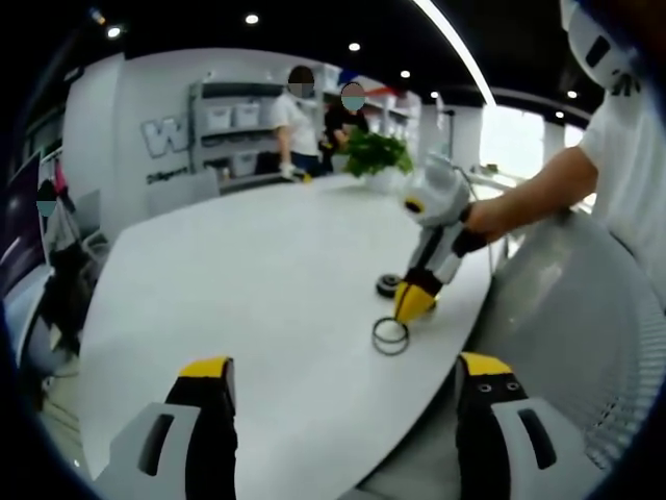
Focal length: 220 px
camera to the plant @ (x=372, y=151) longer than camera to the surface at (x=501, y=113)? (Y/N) N
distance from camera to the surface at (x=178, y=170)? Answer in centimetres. 187.6
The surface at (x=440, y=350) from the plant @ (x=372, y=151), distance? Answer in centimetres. 85.5
